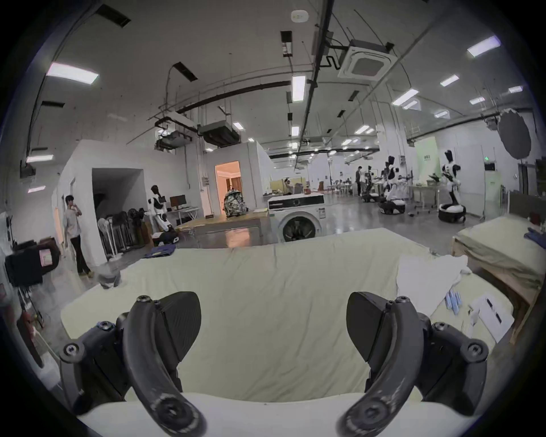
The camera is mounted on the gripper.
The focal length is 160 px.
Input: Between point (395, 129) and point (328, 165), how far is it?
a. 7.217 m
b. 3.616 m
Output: b
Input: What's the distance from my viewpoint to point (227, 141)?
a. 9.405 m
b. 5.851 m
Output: b
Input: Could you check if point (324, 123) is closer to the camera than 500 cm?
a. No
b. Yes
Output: a
